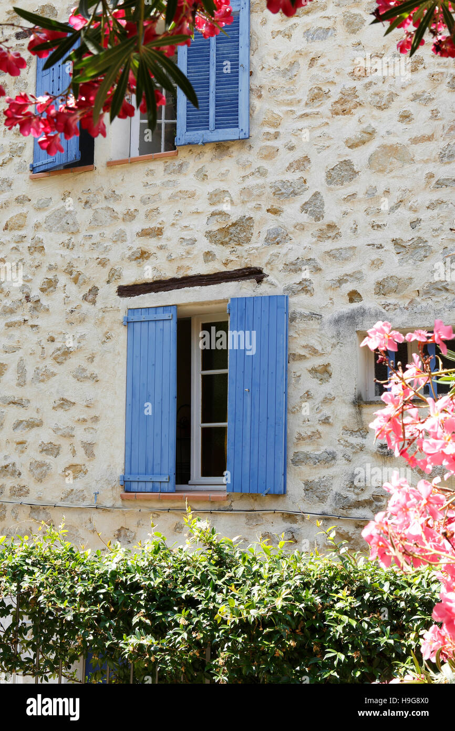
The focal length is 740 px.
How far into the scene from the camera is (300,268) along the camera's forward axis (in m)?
5.46

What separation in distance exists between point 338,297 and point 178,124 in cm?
195

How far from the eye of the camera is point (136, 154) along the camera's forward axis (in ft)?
21.2

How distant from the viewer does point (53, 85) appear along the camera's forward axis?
6453 millimetres

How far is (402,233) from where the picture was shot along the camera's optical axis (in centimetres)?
521

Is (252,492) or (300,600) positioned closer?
(300,600)

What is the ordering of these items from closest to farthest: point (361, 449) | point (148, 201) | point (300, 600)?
point (300, 600) < point (361, 449) < point (148, 201)

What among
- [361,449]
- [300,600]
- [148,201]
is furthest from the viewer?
[148,201]

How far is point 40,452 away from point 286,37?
12.6 ft

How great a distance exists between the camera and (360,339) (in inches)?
209

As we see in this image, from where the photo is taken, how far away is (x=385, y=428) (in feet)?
6.96

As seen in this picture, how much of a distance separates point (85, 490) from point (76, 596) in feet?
7.87

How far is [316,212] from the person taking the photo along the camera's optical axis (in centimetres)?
548

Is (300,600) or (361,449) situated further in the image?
(361,449)

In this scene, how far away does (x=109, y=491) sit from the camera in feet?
19.0

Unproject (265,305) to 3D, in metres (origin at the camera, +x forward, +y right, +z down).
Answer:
(5.45, 0.28, -0.44)

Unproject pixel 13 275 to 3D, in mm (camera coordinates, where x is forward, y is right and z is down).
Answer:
(6461, -1855, -778)

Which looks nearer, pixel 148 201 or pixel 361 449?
pixel 361 449

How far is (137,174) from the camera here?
239 inches

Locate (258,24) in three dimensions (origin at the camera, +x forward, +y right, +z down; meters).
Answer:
(5.80, 0.24, -2.66)

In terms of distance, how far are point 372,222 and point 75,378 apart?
265 cm

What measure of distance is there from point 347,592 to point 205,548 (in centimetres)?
75
